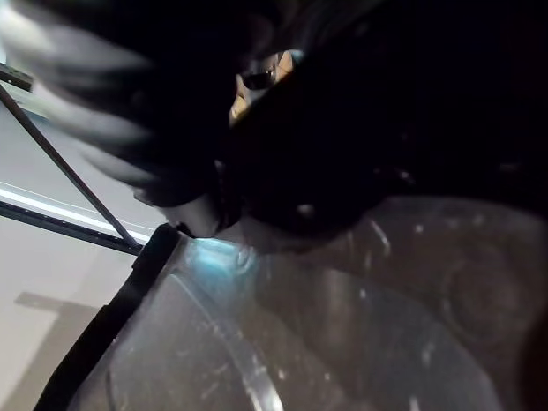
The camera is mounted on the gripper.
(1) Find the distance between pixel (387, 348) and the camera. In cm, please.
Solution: 8
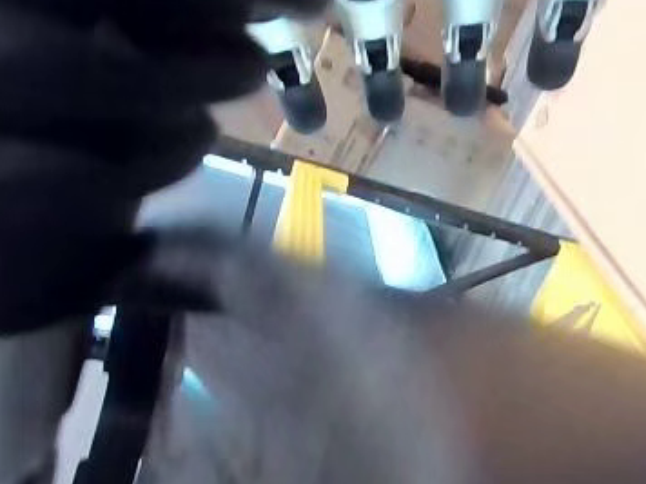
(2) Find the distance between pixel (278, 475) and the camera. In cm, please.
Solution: 13
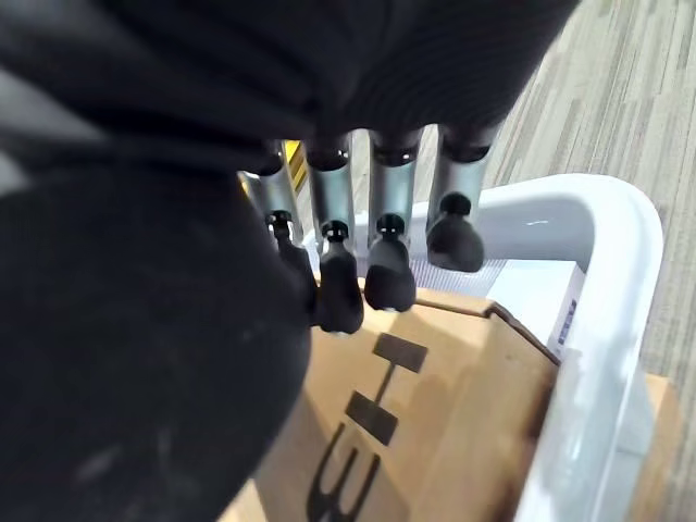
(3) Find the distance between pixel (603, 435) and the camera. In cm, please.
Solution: 17
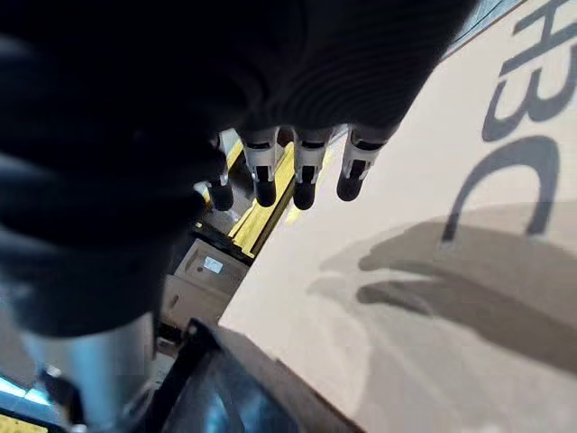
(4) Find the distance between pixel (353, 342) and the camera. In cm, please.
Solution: 15
